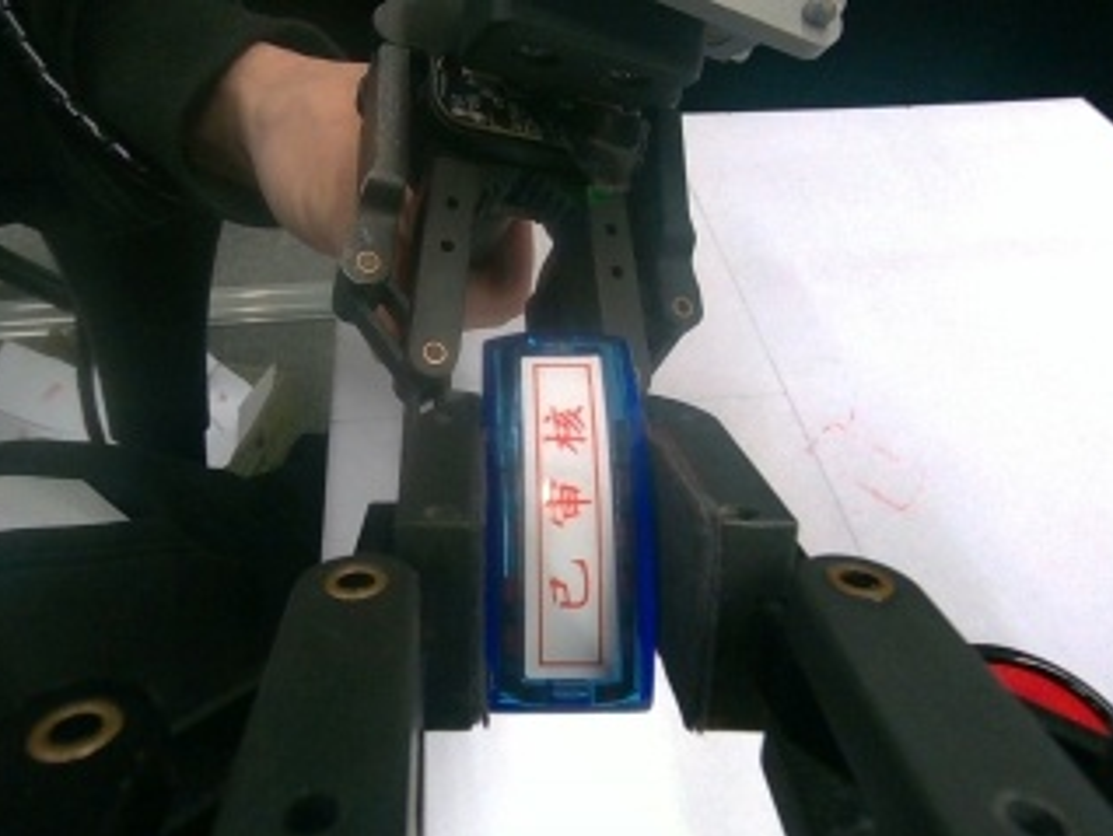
For the red-lettered white label at (572, 652), the width is 1.0 centimeters.
The distance between the lens and the small blue rectangular plastic stamp at (561, 400) is 10.3 centimeters.
Measured point to point, the red-lettered white label at (572, 652) and the small blue rectangular plastic stamp at (561, 400) are 3.3 centimeters apart.
The longest visible dimension of the red-lettered white label at (572, 652) is 4.2 centimeters.
The depth of the red-lettered white label at (572, 652) is 9.1 centimeters.
